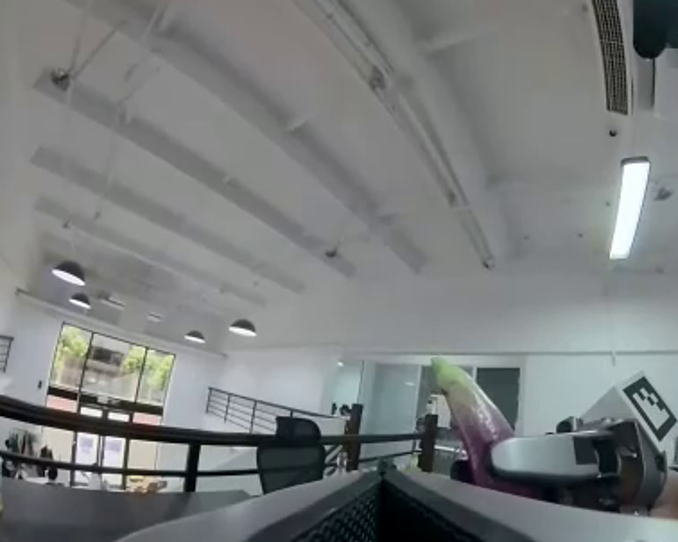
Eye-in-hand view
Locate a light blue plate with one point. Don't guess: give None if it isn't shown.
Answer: None
Give a pixel on the eggplant, and its distance along the optical axis in cm. Don't guess: give None if it isn't shown.
Answer: (472, 426), 16 cm
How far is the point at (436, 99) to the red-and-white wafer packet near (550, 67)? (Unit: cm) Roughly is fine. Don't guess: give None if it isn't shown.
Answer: None
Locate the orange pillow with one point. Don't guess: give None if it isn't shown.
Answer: None
